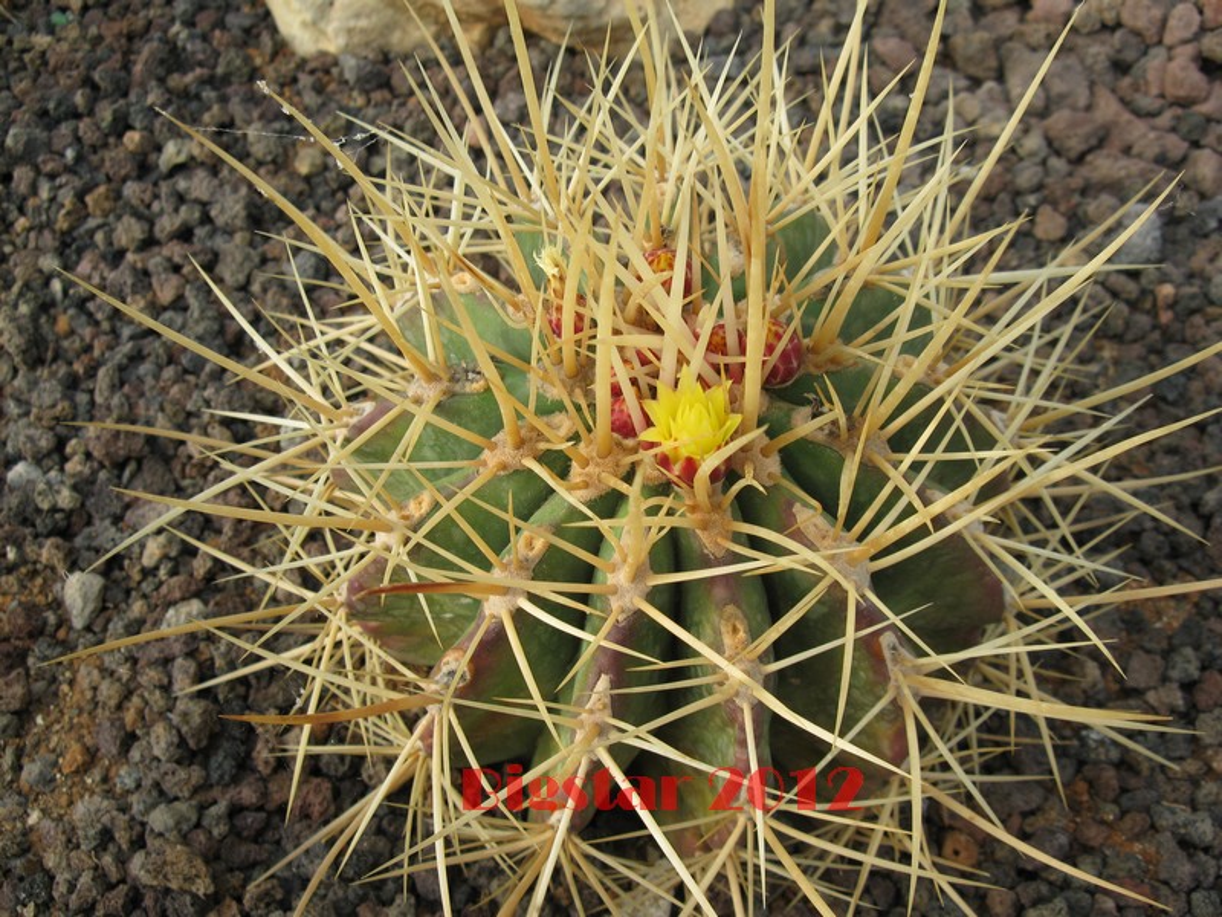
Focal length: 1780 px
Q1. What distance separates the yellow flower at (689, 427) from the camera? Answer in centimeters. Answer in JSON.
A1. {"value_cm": 51.4}

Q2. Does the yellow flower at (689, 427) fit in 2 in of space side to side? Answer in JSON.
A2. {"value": true}

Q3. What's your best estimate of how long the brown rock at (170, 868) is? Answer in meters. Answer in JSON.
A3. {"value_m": 0.031}

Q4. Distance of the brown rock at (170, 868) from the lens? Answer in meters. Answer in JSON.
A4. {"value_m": 0.668}

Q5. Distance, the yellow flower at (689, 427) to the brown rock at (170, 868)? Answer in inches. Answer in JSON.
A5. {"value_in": 11.5}

